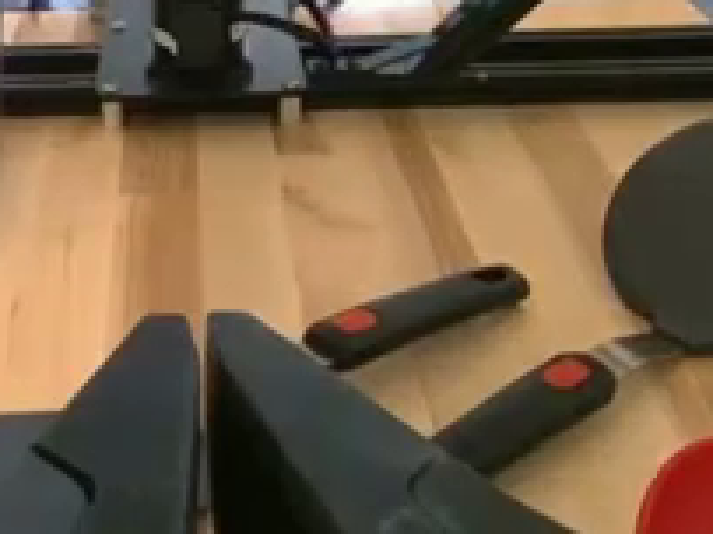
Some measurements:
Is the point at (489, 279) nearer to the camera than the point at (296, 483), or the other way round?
the point at (296, 483)
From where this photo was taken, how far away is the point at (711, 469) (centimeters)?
around 38.1 cm
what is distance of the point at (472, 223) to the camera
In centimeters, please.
around 59.7 cm
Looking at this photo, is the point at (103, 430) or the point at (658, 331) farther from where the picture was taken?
the point at (658, 331)
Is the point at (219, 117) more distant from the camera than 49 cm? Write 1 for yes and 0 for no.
1
